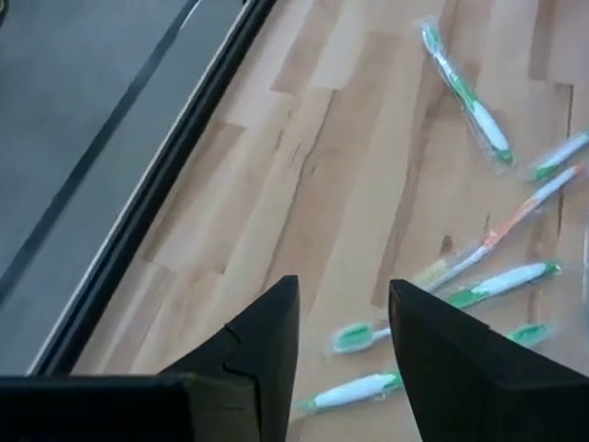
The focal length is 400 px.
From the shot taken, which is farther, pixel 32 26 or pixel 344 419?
pixel 32 26

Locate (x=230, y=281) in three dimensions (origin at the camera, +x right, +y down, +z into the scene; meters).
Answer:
(-0.057, 0.054, 0.354)

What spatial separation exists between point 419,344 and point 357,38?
451mm

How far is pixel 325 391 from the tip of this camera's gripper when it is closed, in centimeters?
21.5

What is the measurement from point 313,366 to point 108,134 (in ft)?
5.912

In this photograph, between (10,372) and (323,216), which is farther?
(10,372)

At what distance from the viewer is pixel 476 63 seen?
40.9 centimetres

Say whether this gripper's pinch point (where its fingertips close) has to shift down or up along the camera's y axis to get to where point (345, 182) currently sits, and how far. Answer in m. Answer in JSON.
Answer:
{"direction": "up", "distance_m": 0.057}

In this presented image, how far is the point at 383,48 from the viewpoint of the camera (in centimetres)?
44.7

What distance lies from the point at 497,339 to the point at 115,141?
6.365 ft

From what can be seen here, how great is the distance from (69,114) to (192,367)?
2209mm

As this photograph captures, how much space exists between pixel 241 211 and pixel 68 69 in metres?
2.176

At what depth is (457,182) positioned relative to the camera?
1.154ft

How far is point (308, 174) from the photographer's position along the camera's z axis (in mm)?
388

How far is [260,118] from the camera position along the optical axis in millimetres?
436

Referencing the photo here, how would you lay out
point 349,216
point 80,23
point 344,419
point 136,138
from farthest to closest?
point 80,23 > point 136,138 > point 349,216 > point 344,419

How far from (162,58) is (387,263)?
1979 mm

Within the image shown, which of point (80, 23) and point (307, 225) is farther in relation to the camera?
point (80, 23)

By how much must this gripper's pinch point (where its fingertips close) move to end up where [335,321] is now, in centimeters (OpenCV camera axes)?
(1.9, 6.0, 20.9)

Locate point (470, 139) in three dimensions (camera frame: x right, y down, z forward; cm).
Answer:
(16.7, -7.7, 36.9)

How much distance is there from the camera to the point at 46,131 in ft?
6.266

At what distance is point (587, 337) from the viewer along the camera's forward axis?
27.4 centimetres

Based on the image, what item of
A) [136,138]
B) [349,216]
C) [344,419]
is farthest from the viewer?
[136,138]

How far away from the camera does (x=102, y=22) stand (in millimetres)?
2208

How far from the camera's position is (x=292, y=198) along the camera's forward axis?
380mm

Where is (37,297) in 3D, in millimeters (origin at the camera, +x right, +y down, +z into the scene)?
(-968, 290, 1517)

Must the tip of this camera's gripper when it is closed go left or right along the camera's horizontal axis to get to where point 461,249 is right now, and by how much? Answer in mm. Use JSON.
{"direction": "right", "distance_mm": 125}
